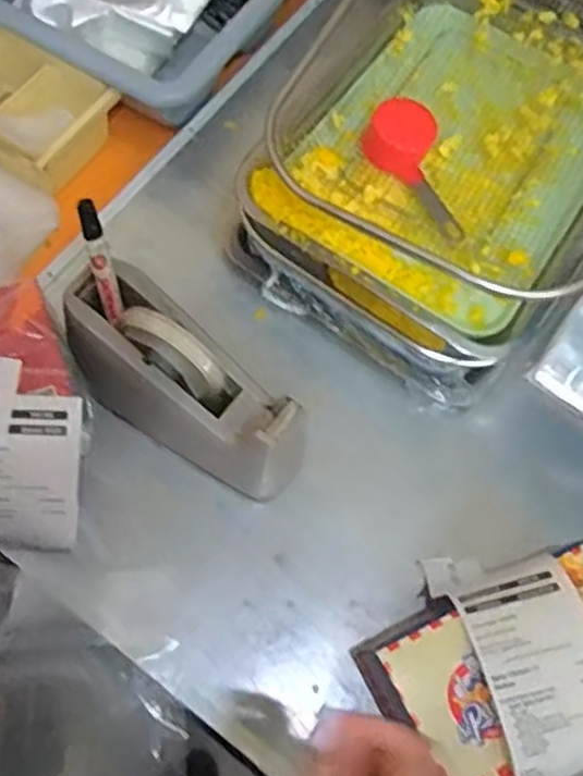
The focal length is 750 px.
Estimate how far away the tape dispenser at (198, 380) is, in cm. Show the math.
Edge pixels: (65, 291), (291, 482)
Real size parallel to the image plane: about 21.4 cm
Size in the image = sqrt((291 - 65)^2 + (482 - 291)^2) = 296 px
Depth = focal length * real size / size in the image = 750 * 21.4 / 296 = 54.2 cm
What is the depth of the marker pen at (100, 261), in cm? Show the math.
Edge pixels: (82, 198), (117, 324)
Real size parallel to the image plane: about 9.2 cm
Size in the image = sqrt((117 - 82)^2 + (324 - 198)^2) = 131 px
Depth = focal length * real size / size in the image = 750 * 9.2 / 131 = 52.7 cm
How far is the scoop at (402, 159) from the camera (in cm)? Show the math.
Edge pixels: (360, 137), (464, 238)
Real size parallel to the image plane: about 12.0 cm
Size in the image = sqrt((464 - 360)^2 + (238 - 137)^2) = 145 px
Depth = focal length * real size / size in the image = 750 * 12.0 / 145 = 62.1 cm
